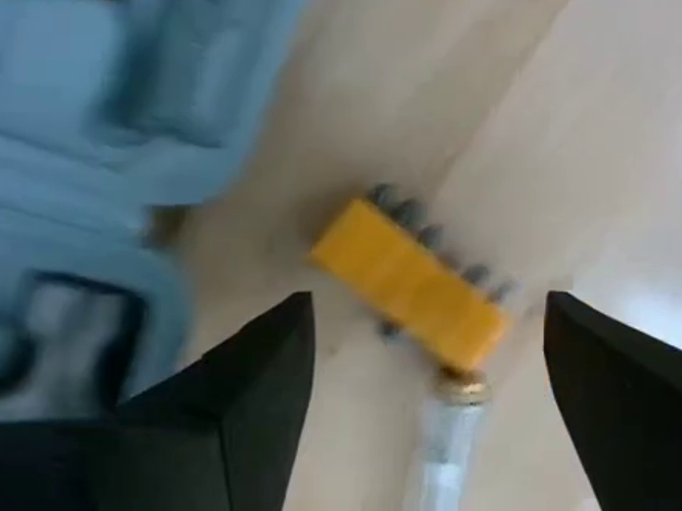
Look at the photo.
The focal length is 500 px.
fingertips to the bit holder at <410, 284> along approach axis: 0.4in.
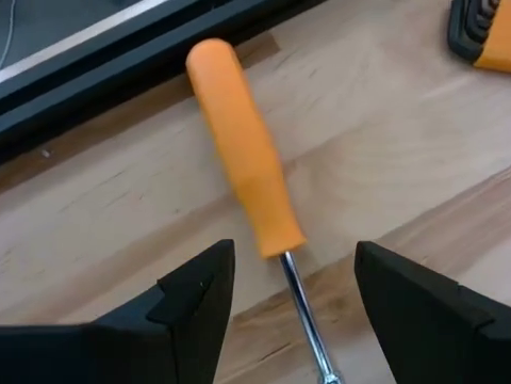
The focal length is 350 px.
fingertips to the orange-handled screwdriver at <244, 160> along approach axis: 1.2in.
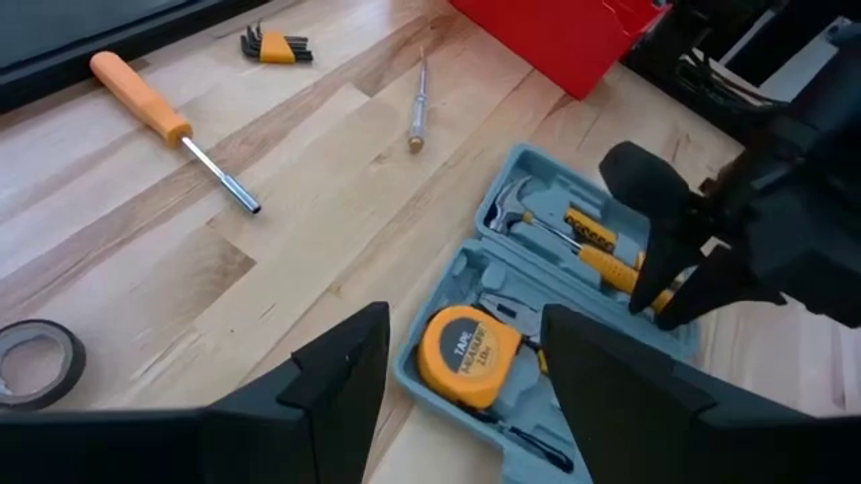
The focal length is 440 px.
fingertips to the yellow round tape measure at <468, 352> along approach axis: 5.4in.
